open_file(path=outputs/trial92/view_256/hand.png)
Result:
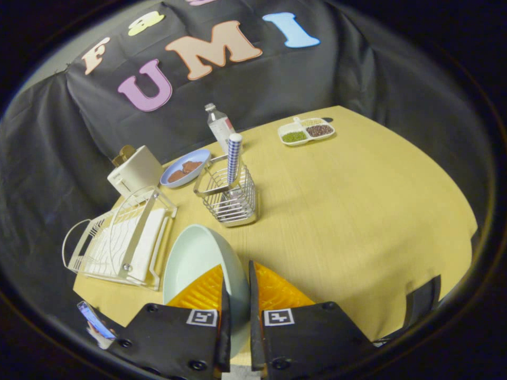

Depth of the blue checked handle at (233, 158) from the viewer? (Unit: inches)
7.9 in

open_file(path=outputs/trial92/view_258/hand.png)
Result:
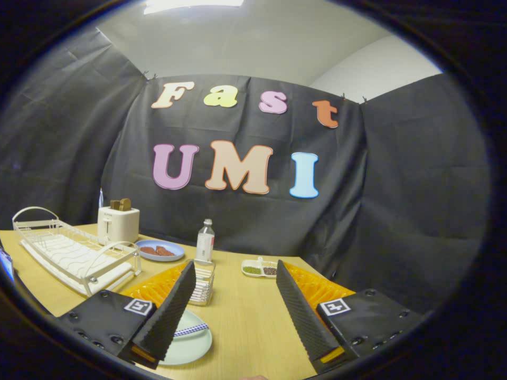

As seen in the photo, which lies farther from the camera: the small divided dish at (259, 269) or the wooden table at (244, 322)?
the small divided dish

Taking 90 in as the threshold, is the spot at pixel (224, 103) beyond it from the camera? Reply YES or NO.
NO

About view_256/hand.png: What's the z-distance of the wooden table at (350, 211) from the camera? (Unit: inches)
9.8 in

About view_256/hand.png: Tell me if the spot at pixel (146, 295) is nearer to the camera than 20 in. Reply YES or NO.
YES

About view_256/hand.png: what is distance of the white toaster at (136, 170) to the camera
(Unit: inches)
19.4 in

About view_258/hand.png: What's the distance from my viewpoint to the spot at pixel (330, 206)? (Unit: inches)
38.3 in

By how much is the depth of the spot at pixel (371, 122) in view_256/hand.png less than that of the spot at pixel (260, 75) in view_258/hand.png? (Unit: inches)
41.2 in

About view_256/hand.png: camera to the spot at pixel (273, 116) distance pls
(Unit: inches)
29.5 in

